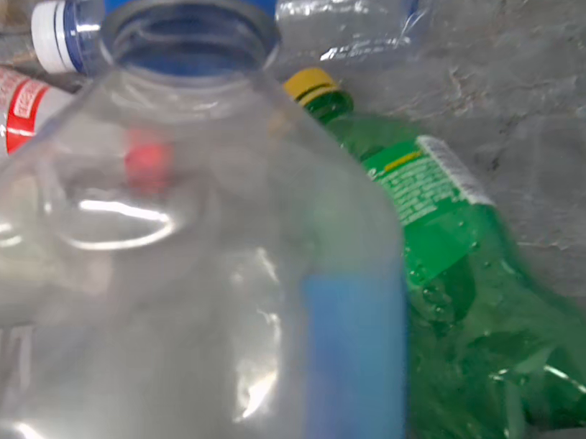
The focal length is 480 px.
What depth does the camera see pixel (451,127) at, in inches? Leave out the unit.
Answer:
10.2
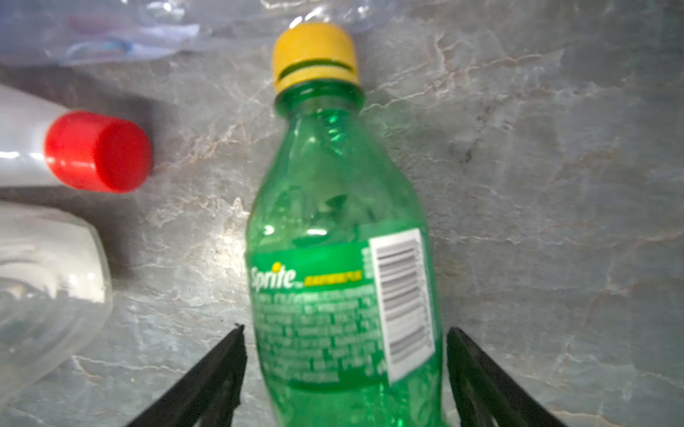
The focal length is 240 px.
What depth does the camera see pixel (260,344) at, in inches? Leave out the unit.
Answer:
2.7
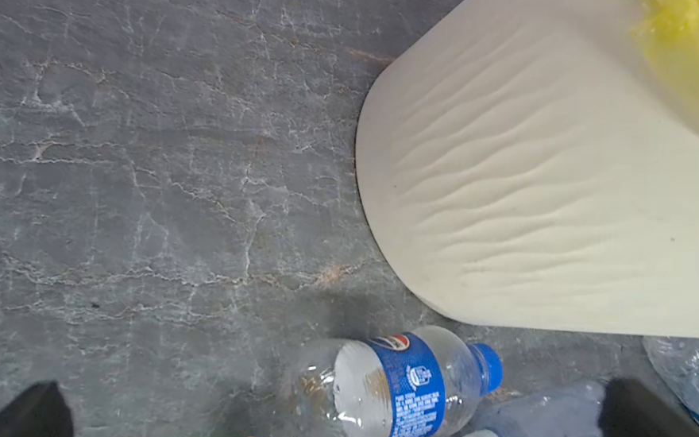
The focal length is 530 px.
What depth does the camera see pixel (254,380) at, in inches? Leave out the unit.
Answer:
13.6
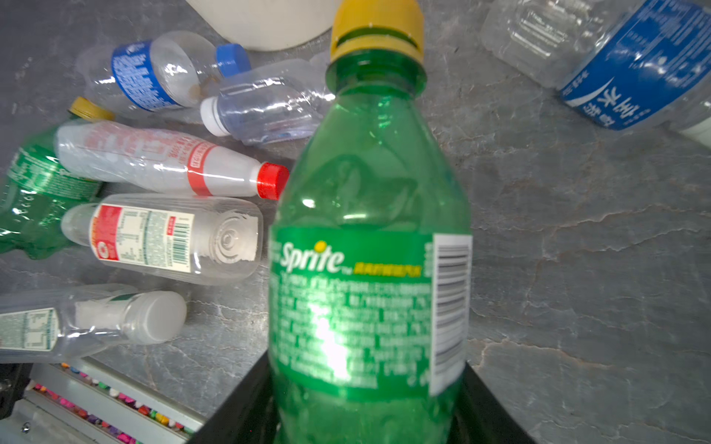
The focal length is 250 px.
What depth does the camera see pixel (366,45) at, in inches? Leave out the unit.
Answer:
3.0
